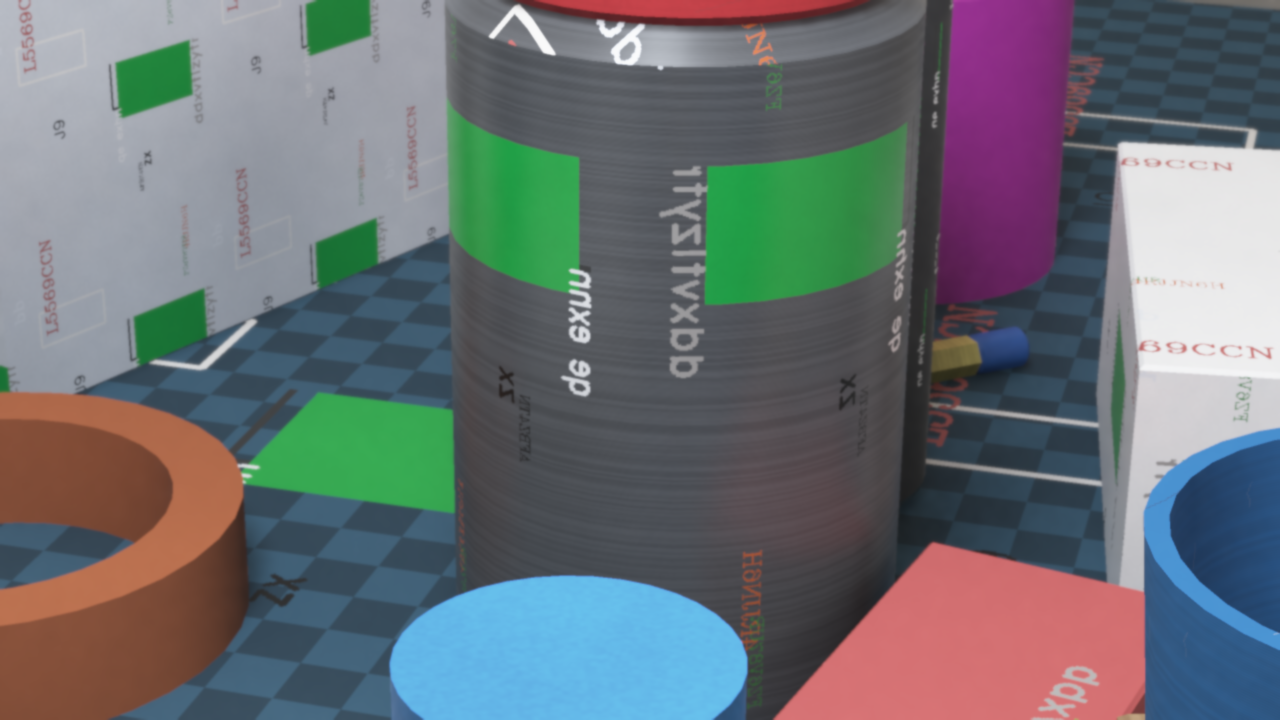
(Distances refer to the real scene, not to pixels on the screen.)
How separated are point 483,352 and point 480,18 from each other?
0.06 metres

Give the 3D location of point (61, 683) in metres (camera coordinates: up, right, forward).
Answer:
(-0.058, -0.104, 0.474)

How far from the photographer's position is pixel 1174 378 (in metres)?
0.48

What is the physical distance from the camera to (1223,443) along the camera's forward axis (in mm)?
329

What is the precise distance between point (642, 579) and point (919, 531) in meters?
0.12

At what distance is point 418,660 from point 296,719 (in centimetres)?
26.9

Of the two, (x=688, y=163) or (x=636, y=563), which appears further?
(x=636, y=563)

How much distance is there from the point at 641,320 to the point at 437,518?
14.1 cm

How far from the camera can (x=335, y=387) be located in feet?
2.03

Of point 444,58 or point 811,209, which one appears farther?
point 444,58

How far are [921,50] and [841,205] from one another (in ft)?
0.11

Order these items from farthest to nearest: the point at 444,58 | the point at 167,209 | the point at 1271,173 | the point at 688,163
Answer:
the point at 444,58, the point at 167,209, the point at 1271,173, the point at 688,163

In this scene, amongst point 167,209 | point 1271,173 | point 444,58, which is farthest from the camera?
point 444,58

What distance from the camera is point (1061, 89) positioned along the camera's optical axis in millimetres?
671

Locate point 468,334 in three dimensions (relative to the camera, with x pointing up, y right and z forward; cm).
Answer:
(0.4, -3.0, 45.5)

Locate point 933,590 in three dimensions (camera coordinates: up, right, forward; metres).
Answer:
(-0.040, 0.051, 0.456)

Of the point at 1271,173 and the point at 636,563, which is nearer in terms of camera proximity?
the point at 636,563

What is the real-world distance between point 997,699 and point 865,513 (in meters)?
0.05

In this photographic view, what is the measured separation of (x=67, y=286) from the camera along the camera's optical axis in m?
0.60

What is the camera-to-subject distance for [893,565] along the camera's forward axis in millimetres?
482

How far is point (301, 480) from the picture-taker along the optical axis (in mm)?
574

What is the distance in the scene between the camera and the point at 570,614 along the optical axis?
0.23m

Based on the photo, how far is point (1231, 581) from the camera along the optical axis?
13.09 inches
